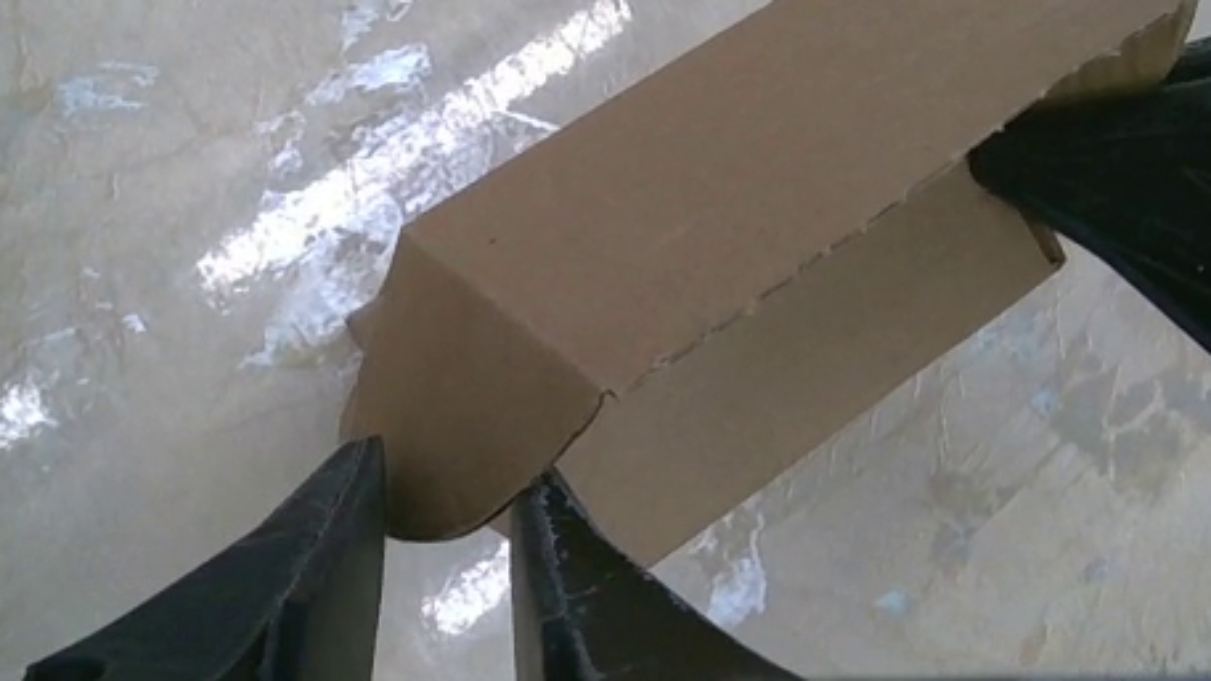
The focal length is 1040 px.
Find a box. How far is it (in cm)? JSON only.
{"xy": [671, 298], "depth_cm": 12.6}
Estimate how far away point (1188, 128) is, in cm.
15.0
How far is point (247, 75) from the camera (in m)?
0.26
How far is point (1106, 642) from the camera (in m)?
0.31
